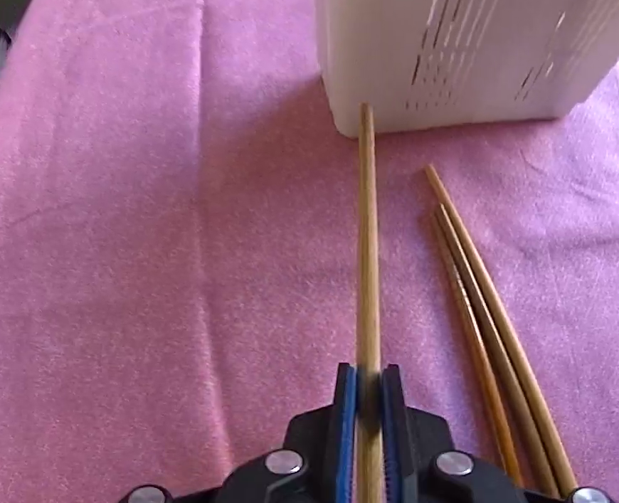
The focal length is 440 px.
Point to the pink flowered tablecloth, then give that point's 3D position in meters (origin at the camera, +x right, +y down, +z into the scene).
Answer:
(120, 246), at (-0.087, -0.003, 0.187)

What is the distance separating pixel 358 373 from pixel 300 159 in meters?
0.111

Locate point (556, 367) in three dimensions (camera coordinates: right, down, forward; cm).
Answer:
(10.3, 4.9, 15.9)

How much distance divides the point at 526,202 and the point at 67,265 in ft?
0.714

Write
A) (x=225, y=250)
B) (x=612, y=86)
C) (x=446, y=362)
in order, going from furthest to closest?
(x=612, y=86) > (x=225, y=250) > (x=446, y=362)

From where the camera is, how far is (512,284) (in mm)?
172

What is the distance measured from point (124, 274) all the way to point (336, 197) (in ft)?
0.327

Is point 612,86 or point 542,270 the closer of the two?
point 542,270

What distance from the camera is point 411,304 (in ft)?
0.563

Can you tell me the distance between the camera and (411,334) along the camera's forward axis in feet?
0.549

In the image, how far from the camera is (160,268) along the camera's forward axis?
0.182 metres

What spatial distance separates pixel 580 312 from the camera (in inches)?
6.53

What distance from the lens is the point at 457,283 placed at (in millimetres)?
172

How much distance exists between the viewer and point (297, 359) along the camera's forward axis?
6.56 inches

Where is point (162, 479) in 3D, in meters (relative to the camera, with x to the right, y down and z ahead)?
(-0.062, 0.090, 0.152)

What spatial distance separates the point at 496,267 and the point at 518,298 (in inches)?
0.64

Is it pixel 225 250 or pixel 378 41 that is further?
pixel 225 250

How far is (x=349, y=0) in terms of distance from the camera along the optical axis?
11.9 cm
